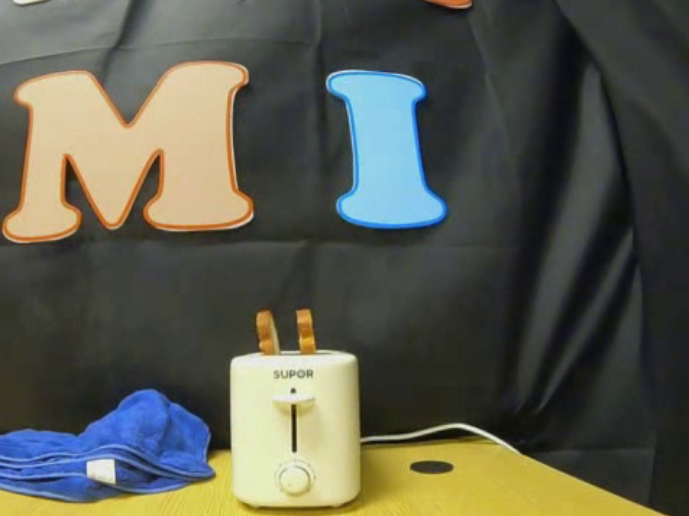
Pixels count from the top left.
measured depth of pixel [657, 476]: 58.0cm.
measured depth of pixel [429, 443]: 68.3cm.
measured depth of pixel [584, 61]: 80.9cm.
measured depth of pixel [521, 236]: 72.8cm.
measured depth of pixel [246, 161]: 69.5cm.
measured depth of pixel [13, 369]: 57.8cm.
